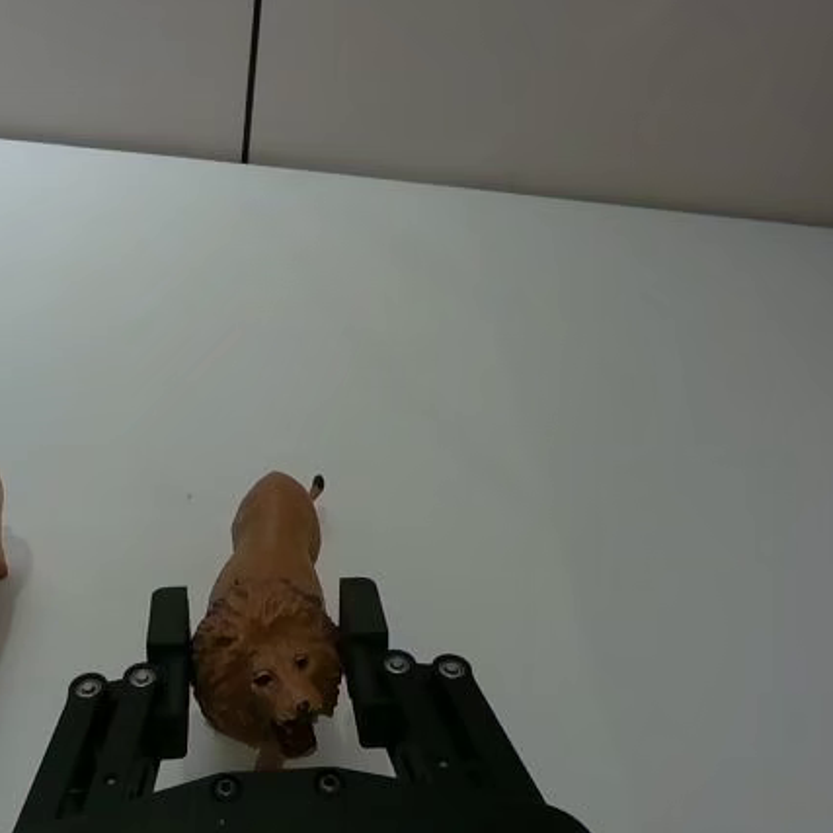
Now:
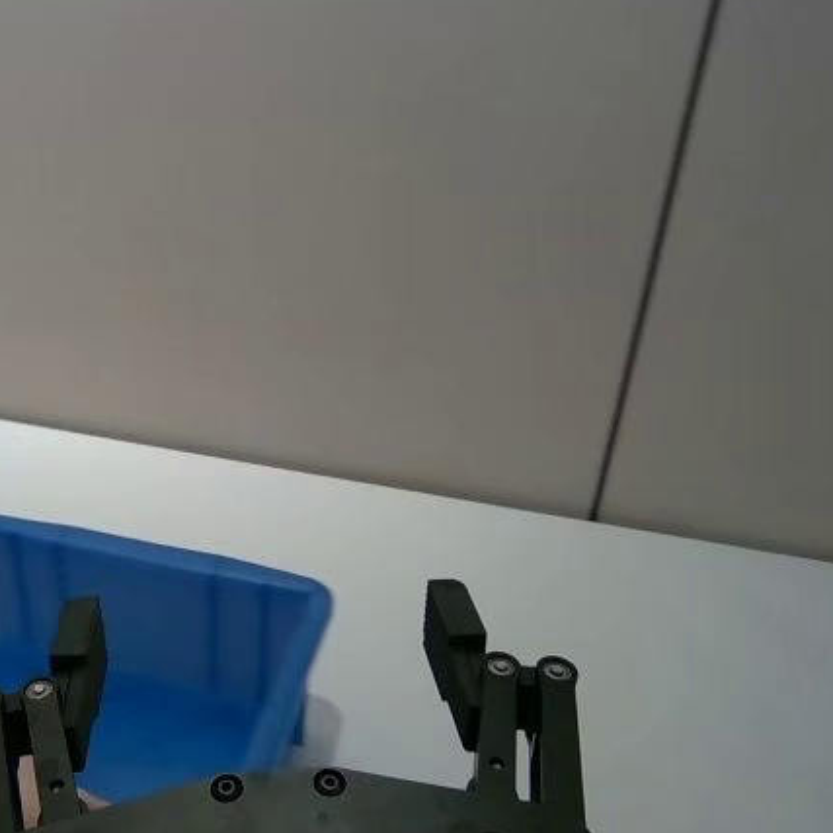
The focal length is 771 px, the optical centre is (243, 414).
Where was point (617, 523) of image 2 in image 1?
[262, 163]
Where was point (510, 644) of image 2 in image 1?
[116, 268]
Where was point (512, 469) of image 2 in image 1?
[155, 111]
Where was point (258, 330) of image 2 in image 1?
out of view
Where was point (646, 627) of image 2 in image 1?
[262, 246]
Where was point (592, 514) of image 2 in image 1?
[242, 156]
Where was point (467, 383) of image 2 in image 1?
[93, 5]
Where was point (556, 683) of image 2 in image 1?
on the gripper
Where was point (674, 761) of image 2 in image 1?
[249, 348]
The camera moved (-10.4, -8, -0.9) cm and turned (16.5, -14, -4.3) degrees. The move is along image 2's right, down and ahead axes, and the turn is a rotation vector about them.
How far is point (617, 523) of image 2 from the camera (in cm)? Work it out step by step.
Same point in image 1: (262, 163)
Lens distortion: small
Corrected for the turn = (262, 163) rotated by (-16.5, 14, 4.3) degrees = (461, 398)
Disparity in x = 461 - 617 = -156 px
Pixels from centre = 461 - 243 = 218 px
Depth = (focal length * move right - pixels from centre * move ahead) / disparity = (771 * (-10.4) - 218 * (-0.9)) / (-156) = (-8018.4 - (-196.2)) / (-156) = -7822.2 / (-156) = 50.1 cm
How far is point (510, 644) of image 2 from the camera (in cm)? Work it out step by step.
Same point in image 1: (116, 268)
Lens distortion: small
Corrected for the turn = (116, 268) rotated by (-16.5, 14, 4.3) degrees = (310, 491)
Disparity in x = 310 - 510 = -200 px
Pixels from centre = 310 - 243 = 67 px
Depth = (focal length * move right - pixels from centre * move ahead) / disparity = (771 * (-10.4) - 67 * (-0.9)) / (-200) = (-8018.4 - (-60.3)) / (-200) = -7958.1 / (-200) = 39.8 cm
